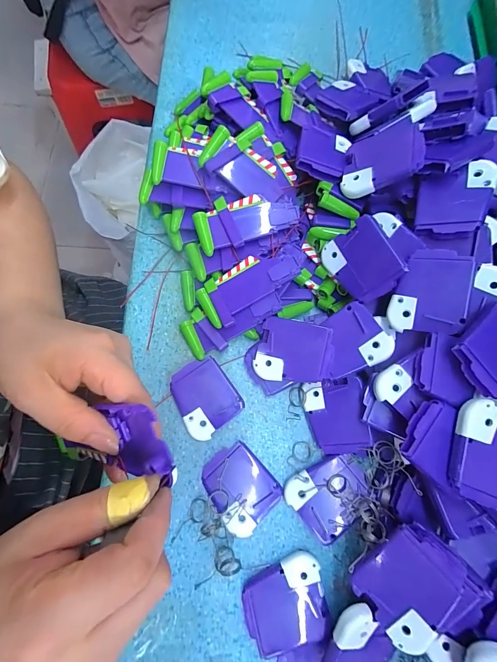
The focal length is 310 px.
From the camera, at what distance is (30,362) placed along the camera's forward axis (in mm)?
179

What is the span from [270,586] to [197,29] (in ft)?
1.90

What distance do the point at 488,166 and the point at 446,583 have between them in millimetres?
289

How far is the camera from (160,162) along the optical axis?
27.8 centimetres

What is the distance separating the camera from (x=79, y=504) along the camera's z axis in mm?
156

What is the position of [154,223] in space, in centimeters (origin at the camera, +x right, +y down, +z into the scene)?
(-9.5, -10.9, 31.7)

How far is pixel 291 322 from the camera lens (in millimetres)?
260

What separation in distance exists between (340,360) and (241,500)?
0.458 feet

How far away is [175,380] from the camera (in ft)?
0.91

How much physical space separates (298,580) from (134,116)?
0.92 meters

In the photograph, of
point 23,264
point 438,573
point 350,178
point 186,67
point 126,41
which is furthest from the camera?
point 126,41

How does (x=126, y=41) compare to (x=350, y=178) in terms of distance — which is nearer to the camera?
(x=350, y=178)

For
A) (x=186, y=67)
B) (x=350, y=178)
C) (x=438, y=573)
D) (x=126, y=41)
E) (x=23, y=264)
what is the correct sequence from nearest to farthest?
(x=438, y=573) < (x=23, y=264) < (x=350, y=178) < (x=186, y=67) < (x=126, y=41)

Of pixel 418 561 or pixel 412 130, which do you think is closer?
pixel 418 561

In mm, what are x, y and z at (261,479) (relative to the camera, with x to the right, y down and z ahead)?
(11, 124, 260)

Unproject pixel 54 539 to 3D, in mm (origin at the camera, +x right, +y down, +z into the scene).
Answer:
(-91, 98, 147)

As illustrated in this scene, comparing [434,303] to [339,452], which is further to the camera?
[339,452]

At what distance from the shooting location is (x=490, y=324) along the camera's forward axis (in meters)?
0.21

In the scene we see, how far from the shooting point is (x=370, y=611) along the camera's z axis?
0.20 m

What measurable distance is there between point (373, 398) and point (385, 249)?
11.5cm

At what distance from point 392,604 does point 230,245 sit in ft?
0.94

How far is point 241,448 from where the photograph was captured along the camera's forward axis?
0.27 m

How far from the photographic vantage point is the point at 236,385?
0.28m
